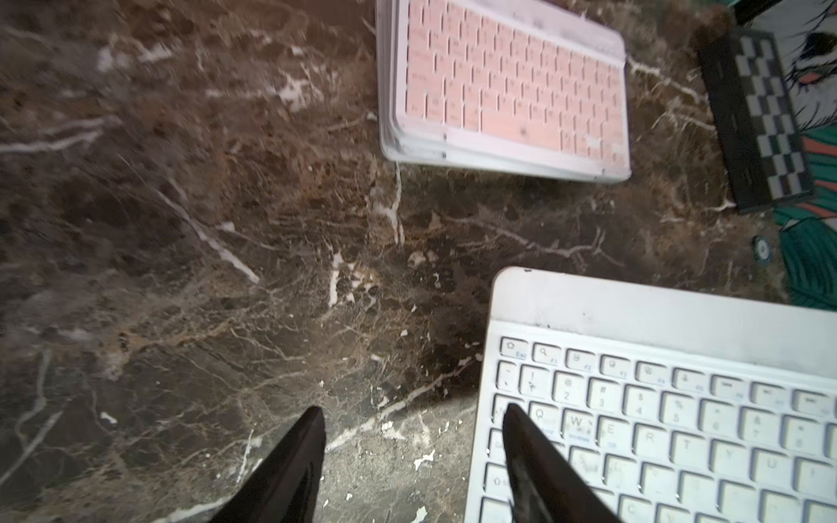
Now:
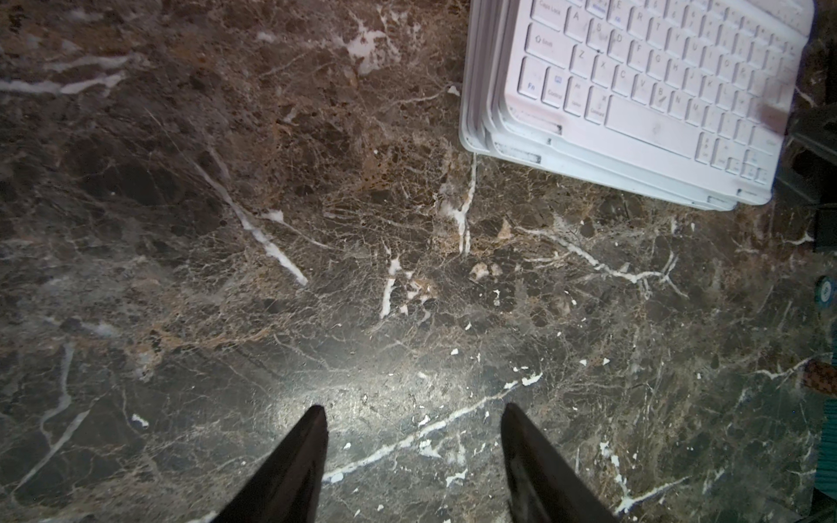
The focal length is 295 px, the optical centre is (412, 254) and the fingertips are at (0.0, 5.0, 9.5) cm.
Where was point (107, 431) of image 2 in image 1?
[77, 430]
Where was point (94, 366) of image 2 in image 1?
[68, 369]
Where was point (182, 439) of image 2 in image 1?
[148, 434]
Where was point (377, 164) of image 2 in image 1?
[312, 178]
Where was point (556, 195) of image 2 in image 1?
[476, 189]
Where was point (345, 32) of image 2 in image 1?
[276, 84]
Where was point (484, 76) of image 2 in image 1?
[388, 101]
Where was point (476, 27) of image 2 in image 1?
[381, 70]
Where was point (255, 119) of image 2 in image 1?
[207, 153]
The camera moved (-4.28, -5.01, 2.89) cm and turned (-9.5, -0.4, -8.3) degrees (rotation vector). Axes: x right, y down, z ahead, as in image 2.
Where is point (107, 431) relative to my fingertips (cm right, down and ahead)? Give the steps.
Match in image 1: (77, 430)
Lens distortion: small
Without the rotation = (77, 430) rotated by (9.5, 0.4, 8.3) degrees = (87, 324)
Parallax in y = 324 − 431 = -107 px
Pixels from centre = 324 − 254 = 70 px
Depth = (focal length × move down − pixels from centre × move ahead) / parallax = (295 × (-5.01) − 70 × 2.89) / (-107) = (-1477.95 − 202.3) / (-107) = -1680.25 / (-107) = 15.7 cm
Right of the camera ≈ -16.3 cm
Down from the camera ≈ 8.9 cm
From the fingertips = (right, down, depth) − fingertips = (-16.3, 8.9, 15.7) − (0.0, 5.0, 9.5) = (-16.3, 3.9, 6.2) cm
Would the fingertips close on that exact spot? no
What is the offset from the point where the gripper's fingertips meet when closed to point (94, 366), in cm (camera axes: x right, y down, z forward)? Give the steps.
Match in image 1: (68, 369)
Lens distortion: small
Without the rotation = (68, 369) rotated by (9.5, 0.4, 8.3) degrees = (76, 268)
Parallax in y = 268 − 366 = -98 px
Pixels from centre = 268 − 254 = 14 px
Depth = (focal length × move down − pixels from centre × move ahead) / parallax = (295 × (-5.01) − 14 × 2.89) / (-98) = (-1477.95 − 40.46) / (-98) = -1518.41 / (-98) = 15.5 cm
Right of the camera ≈ -16.8 cm
Down from the camera ≈ 5.6 cm
From the fingertips = (right, down, depth) − fingertips = (-16.8, 5.6, 15.5) − (0.0, 5.0, 9.5) = (-16.8, 0.6, 6.0) cm
Would the fingertips close on that exact spot? no
